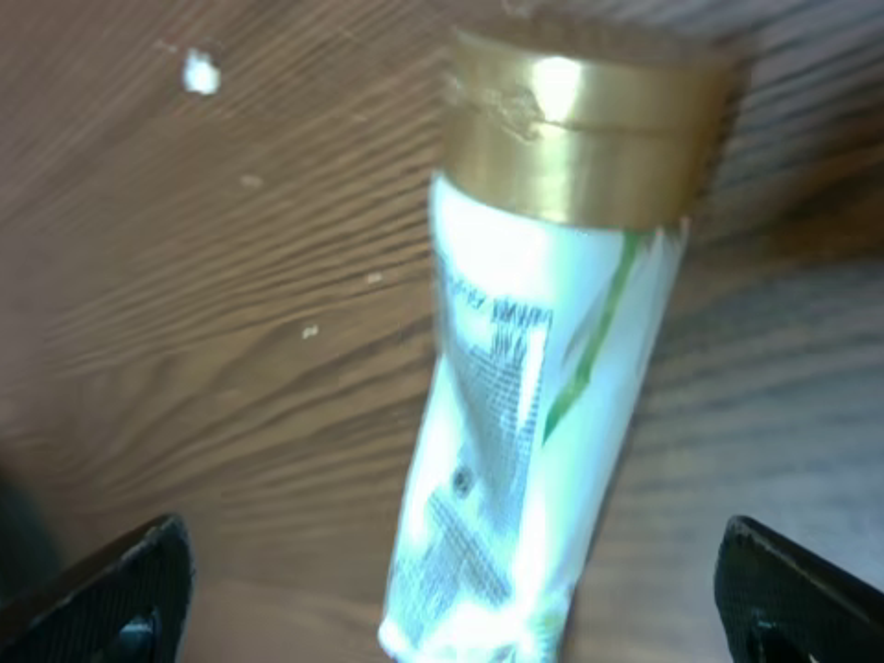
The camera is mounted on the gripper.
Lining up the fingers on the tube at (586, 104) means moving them 2.1 cm right and 6.4 cm up.
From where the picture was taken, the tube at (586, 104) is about 9.4 cm away.
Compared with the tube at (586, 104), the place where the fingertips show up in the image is lower.
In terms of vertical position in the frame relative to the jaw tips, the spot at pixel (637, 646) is further down.
